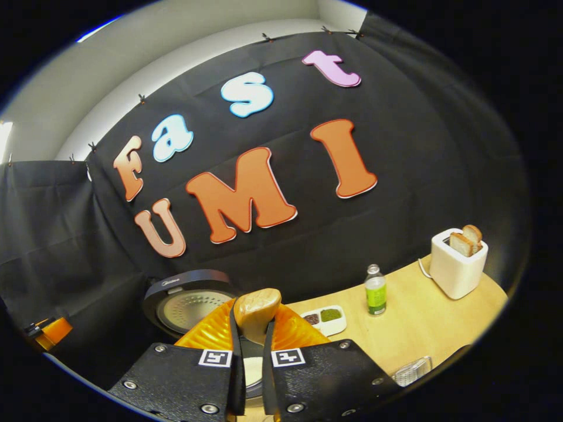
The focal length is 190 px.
what is distance of the spot at pixel (365,166) to the camera
Answer in millimeters.
618mm
What is the distance between the camera and the spot at pixel (329,111) in millimeters?
597mm
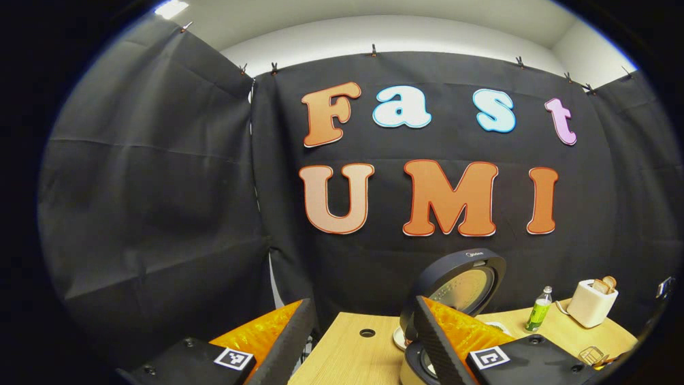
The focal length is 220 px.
what is distance of the spot at pixel (489,285) to the camera
Answer in millimeters.
375mm
What is the distance between the camera and the spot at pixel (341,304) in millimeters?
941mm
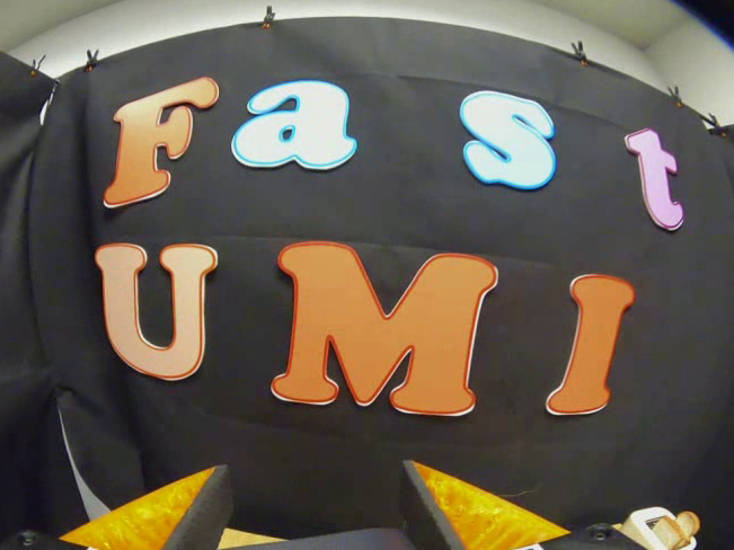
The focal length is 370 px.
what is distance of the spot at pixel (515,335) to the camera
Answer in millimeters.
604mm
What is the distance between the camera and the spot at pixel (221,170) in millimeters?
643mm
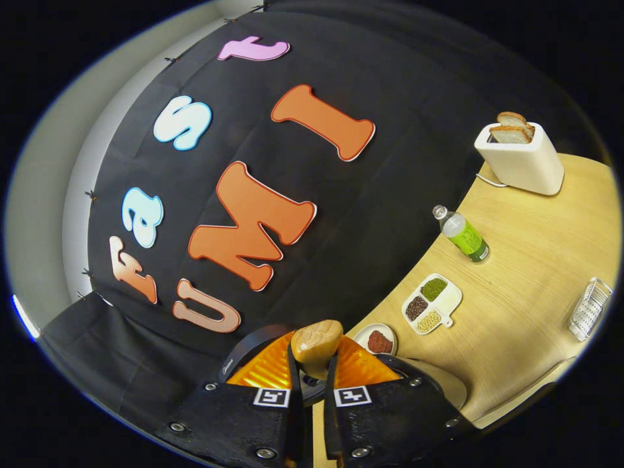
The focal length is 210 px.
what is distance of the spot at pixel (436,298) to the camera
Answer in millimeters.
461mm
What is the distance between the camera and the spot at pixel (347,142) in millimeters?
538mm
